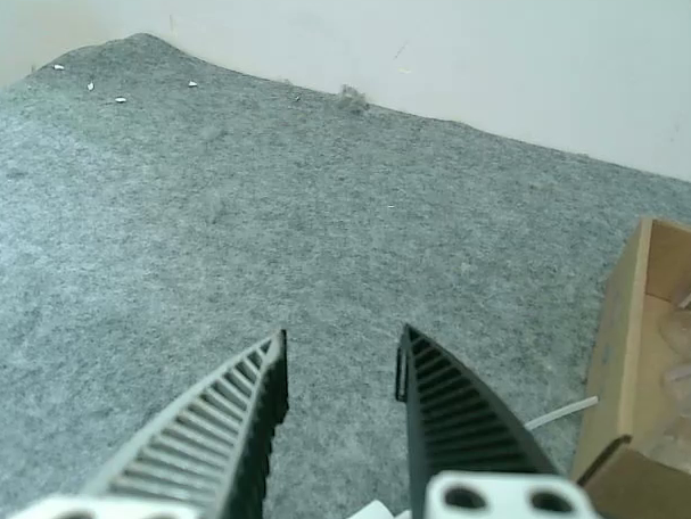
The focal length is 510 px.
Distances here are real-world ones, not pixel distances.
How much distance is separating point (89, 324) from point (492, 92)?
373 millimetres

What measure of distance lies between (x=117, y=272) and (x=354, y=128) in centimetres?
22.2

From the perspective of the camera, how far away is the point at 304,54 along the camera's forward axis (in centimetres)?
51.3

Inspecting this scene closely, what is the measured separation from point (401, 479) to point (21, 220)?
28.2 cm

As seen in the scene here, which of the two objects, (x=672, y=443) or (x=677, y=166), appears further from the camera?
(x=677, y=166)

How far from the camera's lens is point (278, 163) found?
0.389 meters

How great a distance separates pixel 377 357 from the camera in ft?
0.904

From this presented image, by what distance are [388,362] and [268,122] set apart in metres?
0.246

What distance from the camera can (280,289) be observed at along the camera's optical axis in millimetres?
304

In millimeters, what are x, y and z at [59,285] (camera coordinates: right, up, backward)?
(-164, -15, -295)

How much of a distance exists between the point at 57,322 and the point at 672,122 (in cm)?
45.9

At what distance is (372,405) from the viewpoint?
0.256 metres

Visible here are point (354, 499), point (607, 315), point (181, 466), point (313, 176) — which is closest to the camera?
point (181, 466)

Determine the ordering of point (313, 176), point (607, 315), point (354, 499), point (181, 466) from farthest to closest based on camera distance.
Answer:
point (313, 176)
point (607, 315)
point (354, 499)
point (181, 466)

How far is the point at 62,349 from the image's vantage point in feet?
0.870

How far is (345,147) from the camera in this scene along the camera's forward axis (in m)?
0.408

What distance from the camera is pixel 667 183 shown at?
0.412 metres

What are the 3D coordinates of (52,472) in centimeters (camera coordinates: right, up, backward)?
(-12.8, -9.3, -22.4)

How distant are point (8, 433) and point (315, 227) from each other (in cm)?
20.0

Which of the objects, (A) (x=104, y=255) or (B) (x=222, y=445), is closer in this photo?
(B) (x=222, y=445)

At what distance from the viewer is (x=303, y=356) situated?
27.3 centimetres

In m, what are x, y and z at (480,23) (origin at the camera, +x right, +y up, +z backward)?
(0.112, 0.195, -0.427)
